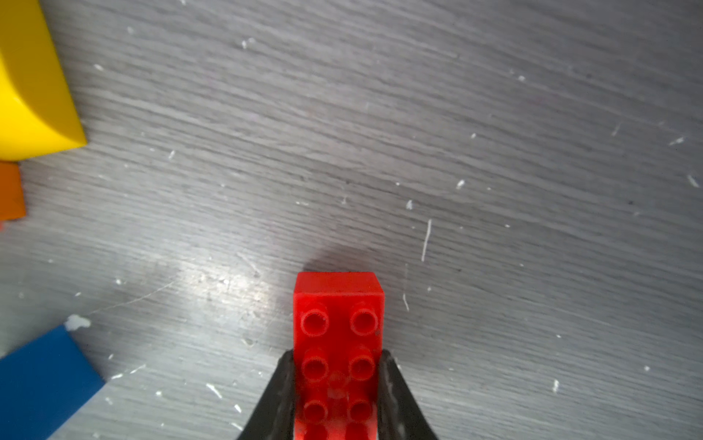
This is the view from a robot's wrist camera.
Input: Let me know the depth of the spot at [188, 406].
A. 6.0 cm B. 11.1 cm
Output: B. 11.1 cm
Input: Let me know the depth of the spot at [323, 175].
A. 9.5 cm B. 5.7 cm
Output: A. 9.5 cm
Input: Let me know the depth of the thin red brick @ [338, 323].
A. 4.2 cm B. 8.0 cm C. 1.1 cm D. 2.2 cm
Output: B. 8.0 cm
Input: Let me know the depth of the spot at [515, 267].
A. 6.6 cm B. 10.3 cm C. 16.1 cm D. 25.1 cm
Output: B. 10.3 cm
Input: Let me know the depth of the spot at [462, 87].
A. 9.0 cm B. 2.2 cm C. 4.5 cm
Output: A. 9.0 cm
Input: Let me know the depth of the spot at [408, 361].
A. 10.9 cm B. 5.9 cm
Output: A. 10.9 cm
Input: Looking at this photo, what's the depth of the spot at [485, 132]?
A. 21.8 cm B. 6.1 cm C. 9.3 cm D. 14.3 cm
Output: C. 9.3 cm
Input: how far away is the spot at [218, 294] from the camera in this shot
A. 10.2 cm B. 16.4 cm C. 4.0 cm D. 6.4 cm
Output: A. 10.2 cm
